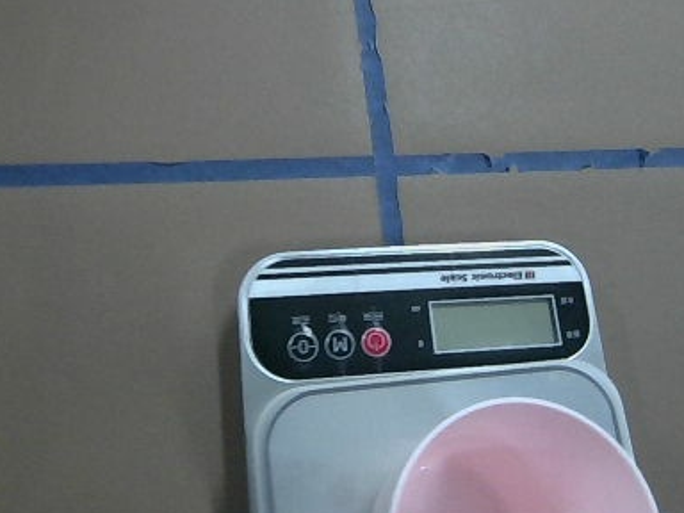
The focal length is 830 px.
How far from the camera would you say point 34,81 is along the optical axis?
0.409m

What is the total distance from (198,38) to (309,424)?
0.672 ft

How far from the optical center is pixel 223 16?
0.429 meters

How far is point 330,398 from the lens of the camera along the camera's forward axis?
362 millimetres

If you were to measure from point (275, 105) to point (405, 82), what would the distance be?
0.229ft

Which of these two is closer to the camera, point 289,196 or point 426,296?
point 426,296

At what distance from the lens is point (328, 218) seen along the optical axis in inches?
16.03

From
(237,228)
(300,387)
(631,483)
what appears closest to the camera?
(631,483)

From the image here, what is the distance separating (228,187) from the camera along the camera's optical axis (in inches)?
15.98

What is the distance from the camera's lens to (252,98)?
41.9cm

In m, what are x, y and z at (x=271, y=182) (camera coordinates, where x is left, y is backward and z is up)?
(0.035, -0.409, 0.037)

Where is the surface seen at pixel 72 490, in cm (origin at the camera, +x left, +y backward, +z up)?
(11.5, -36.5, -10.0)

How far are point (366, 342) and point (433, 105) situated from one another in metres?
0.137

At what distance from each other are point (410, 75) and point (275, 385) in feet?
0.587

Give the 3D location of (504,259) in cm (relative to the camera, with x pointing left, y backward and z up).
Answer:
(-7.7, -38.8, -0.1)

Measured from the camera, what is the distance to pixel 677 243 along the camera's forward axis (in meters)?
0.426

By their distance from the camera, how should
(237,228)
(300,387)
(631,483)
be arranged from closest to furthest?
(631,483) → (300,387) → (237,228)

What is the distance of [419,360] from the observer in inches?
14.55

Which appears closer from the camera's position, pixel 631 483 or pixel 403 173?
pixel 631 483

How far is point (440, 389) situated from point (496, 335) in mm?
36

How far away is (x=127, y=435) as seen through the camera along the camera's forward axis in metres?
0.372

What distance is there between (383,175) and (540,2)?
0.141 metres

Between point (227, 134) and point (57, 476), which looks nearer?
point (57, 476)
